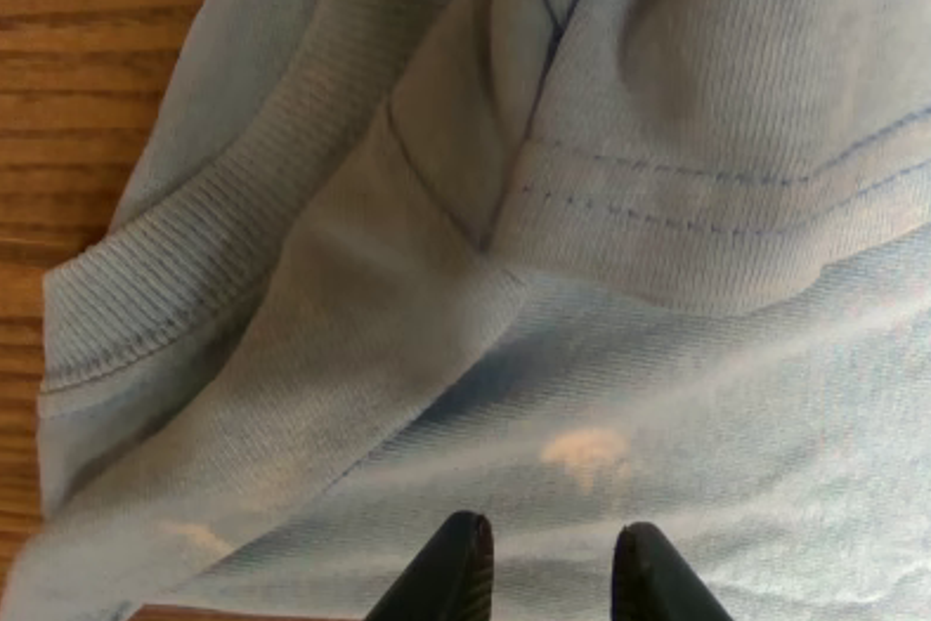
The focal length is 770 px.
Tell me the horizontal and vertical moves to align the end effector with the shirt seen at [866, 327].
Answer: Right: 2.0 inches and up: 0.4 inches.
how far forward along the gripper's pointing direction is the shirt seen at [866, 327] relative to the finger tips
Answer: About 1.6 inches.
